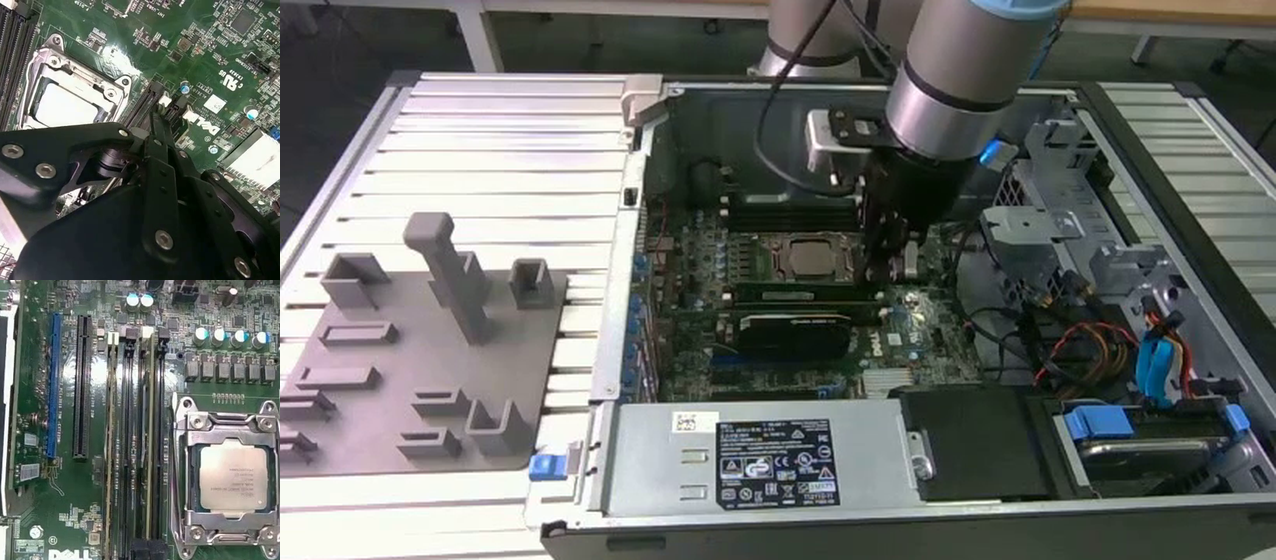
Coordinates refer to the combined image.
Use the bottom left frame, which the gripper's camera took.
Input: Work out how far the CPU socket at pixel x=230, y=478 is from the camera's viewpoint. Give it in mm. Answer in JSON.
Output: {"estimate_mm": 191}
Input: Work out how far the spot at x=257, y=446 is from the camera's viewpoint. Give it in mm. Answer in JSON.
Output: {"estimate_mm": 198}
Input: Work out how far the spot at x=258, y=368 is from the camera's viewpoint. Give it in mm. Answer in JSON.
Output: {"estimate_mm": 203}
Input: Work out how far the spot at x=212, y=475 is from the camera's viewpoint. Give it in mm. Answer in JSON.
Output: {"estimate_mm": 190}
